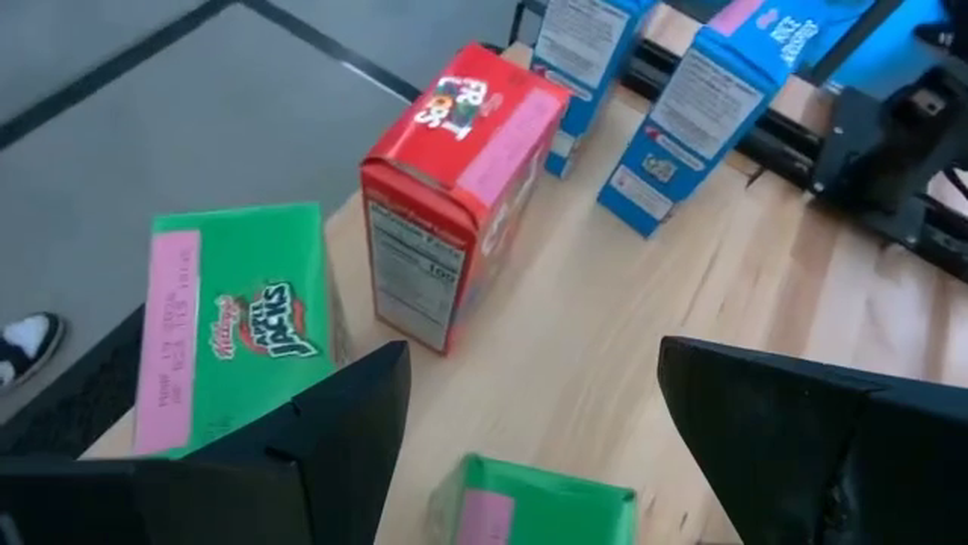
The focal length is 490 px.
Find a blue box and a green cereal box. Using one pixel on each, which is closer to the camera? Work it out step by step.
Blue box: at (590, 32), depth ≈ 22.2 cm
Green cereal box: at (244, 338), depth ≈ 11.4 cm
Compare the depths: 11.4 < 22.2
Answer: green cereal box
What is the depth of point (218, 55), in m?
1.525
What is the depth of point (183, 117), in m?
1.398
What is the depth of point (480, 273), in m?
0.192
